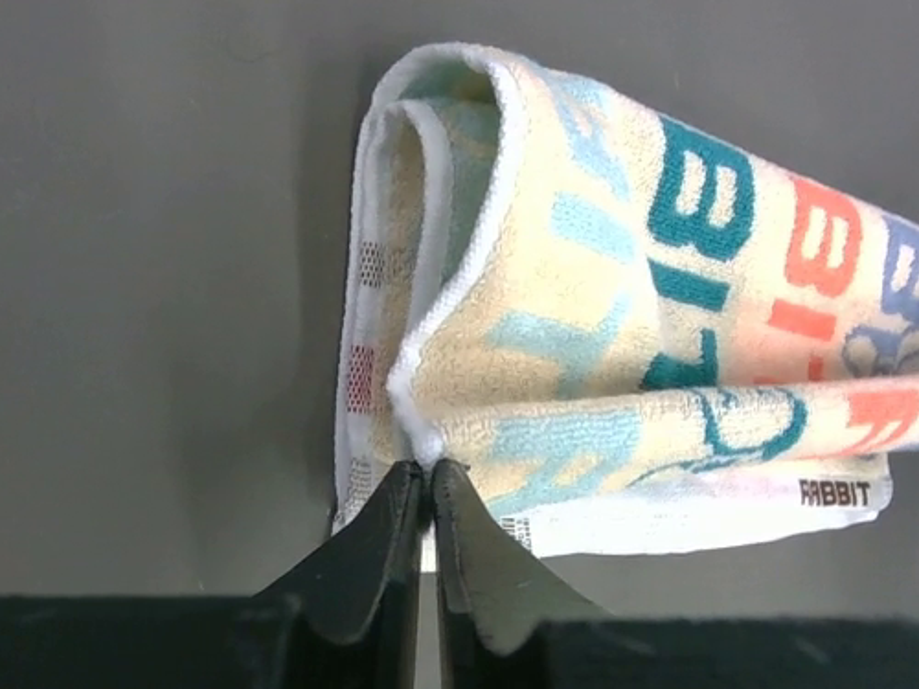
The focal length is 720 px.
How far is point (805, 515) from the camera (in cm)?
27.3
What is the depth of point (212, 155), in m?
0.158
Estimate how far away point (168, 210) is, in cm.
15.4
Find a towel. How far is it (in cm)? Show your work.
Pixel: (666, 340)
Endpoints: (656, 552), (690, 127)
Size in pixels = sqrt((690 - 656)^2 + (552 - 127)^2) = 426 px
Real size ≈ 13.2 cm
Depth = focal length * real size / size in pixels = 720 * 13.2 / 426 = 22.3 cm
